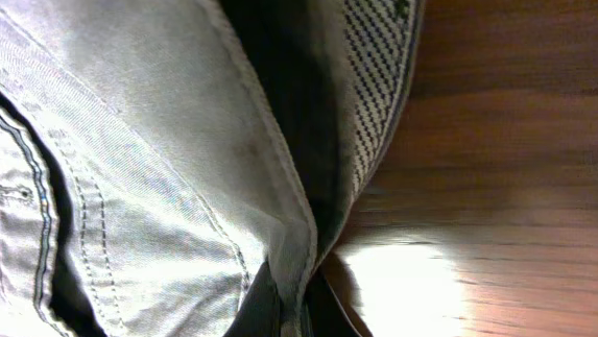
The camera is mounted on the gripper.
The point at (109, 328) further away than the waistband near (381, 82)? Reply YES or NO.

YES

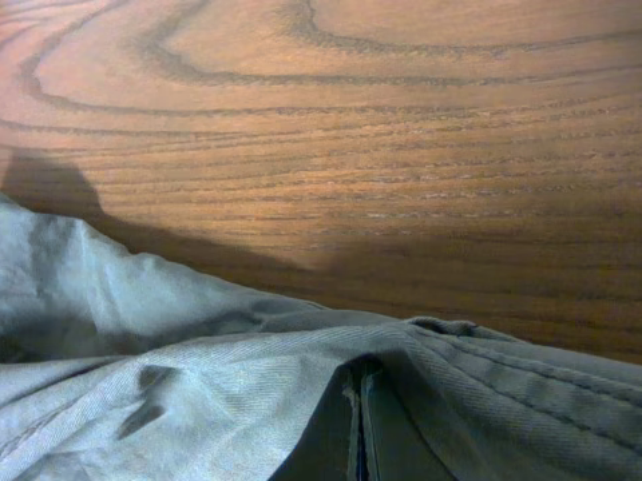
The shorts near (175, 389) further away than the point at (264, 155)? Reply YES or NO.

NO

